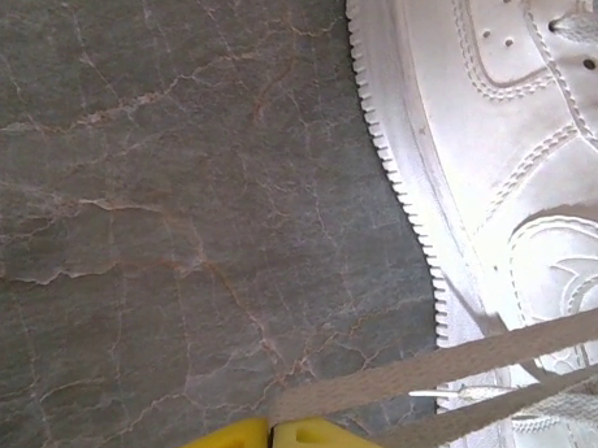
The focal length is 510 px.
farther from camera: the surface at (185, 392) than the surface at (375, 95)?
1. Yes
2. No

2. No

farther from camera: the surface at (393, 235) than the surface at (196, 386)?
1. No
2. Yes

2. Yes

farther from camera: the surface at (317, 224) than the surface at (146, 143)?
1. No
2. Yes

2. Yes

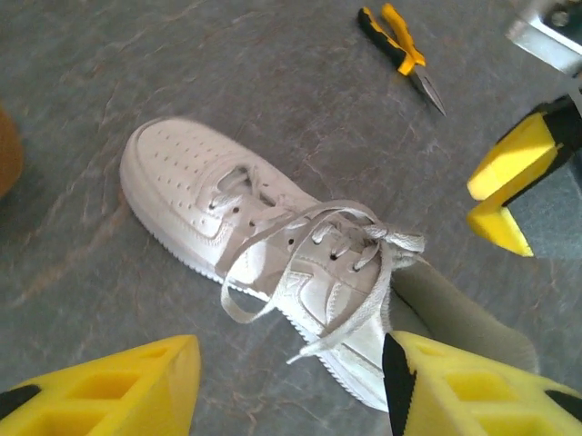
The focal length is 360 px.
farther from camera: the surface at (64, 239) than the surface at (112, 69)?
1. Yes
2. No

2. No

farther from camera: the surface at (236, 338) than the surface at (179, 392)?
1. Yes
2. No

1. Yes

farther from camera: the surface at (291, 323) than the surface at (421, 103)?
1. No
2. Yes

1. No

